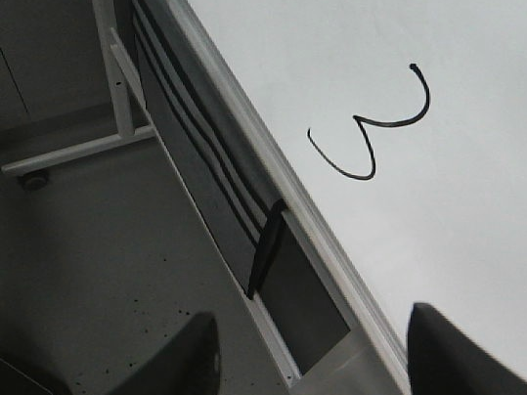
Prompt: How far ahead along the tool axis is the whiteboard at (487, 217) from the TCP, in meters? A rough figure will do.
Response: 0.16

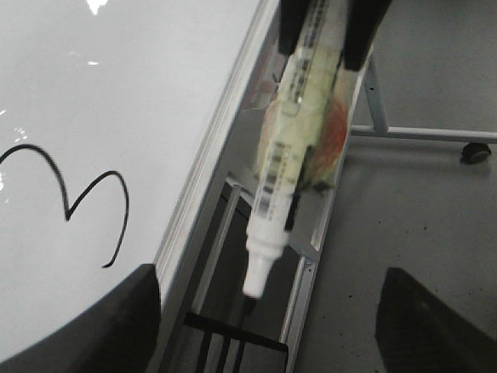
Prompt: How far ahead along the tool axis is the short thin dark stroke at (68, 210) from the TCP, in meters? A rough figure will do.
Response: 0.15

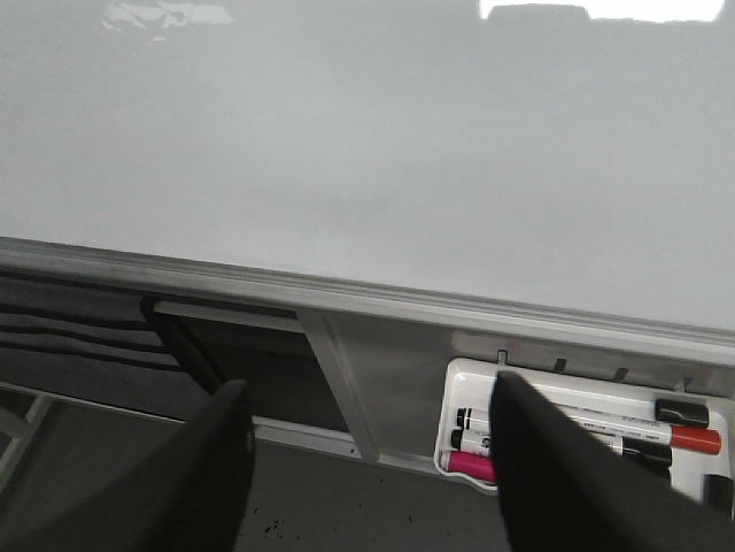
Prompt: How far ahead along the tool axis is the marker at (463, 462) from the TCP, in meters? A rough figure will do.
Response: 0.22

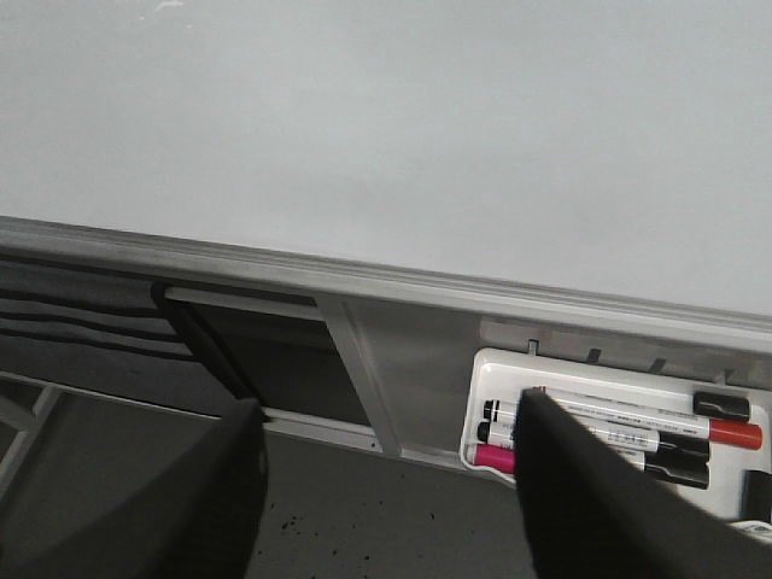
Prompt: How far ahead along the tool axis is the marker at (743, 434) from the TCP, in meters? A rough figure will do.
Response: 0.22

